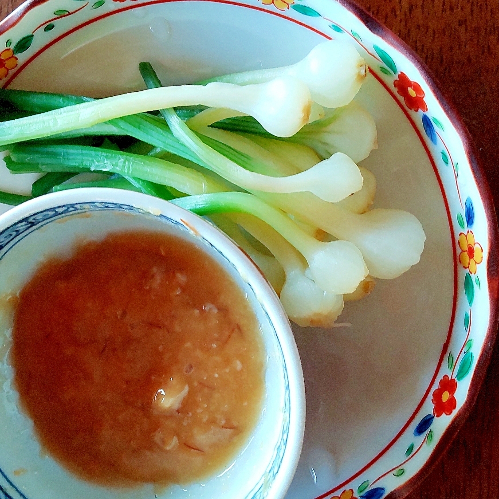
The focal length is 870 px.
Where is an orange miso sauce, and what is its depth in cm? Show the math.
Location: (139, 359)
Edges: (57, 258), (221, 469)
Size in pixels = √((221 − 57)² + (469 − 258)²) = 267 px
True size ≈ 7.3 cm
Distance = focal length × true size ÷ size in pixels = 870 × 7.3 ÷ 267 = 23.8 cm
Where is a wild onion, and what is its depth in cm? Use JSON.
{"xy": [247, 100], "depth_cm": 21.6}
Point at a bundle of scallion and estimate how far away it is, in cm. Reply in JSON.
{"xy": [224, 165], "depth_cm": 22.0}
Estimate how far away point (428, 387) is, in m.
0.232
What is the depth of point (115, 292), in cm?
23.6
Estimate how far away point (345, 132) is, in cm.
22.2
